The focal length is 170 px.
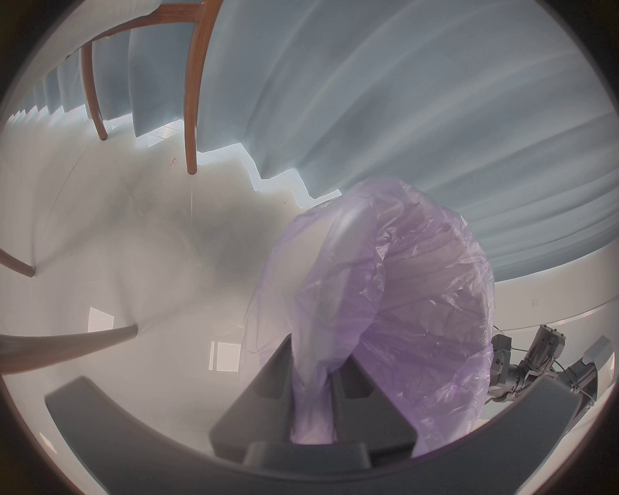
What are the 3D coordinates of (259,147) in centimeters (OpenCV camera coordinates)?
(-13.6, -27.1, 39.8)

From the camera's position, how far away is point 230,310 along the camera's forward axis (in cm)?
36.7

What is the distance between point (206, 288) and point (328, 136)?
48.6 cm

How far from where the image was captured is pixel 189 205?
36.3 centimetres

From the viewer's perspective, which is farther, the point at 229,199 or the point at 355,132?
the point at 229,199

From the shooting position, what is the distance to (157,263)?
294 mm

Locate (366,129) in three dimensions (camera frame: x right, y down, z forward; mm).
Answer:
(125, -264, 312)

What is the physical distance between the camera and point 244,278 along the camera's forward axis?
15.99 inches

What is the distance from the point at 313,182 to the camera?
49.6 centimetres

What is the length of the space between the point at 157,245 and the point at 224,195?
8.52 inches

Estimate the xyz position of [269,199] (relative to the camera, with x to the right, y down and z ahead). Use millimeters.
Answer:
(-124, -151, 499)

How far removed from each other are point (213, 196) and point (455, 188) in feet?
2.535

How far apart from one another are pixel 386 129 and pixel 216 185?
445 millimetres

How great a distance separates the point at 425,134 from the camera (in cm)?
33.5

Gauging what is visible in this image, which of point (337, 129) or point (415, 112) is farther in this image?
point (337, 129)

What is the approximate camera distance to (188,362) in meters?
0.276

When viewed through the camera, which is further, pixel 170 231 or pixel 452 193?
pixel 452 193

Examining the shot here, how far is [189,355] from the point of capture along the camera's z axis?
0.282 m

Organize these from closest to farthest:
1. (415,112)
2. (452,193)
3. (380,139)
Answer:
1. (415,112)
2. (380,139)
3. (452,193)

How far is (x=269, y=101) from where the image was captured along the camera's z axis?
30.0cm

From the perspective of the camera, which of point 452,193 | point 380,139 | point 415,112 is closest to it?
point 415,112

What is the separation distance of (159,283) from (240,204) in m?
0.291

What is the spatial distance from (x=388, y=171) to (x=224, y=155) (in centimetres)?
51.1
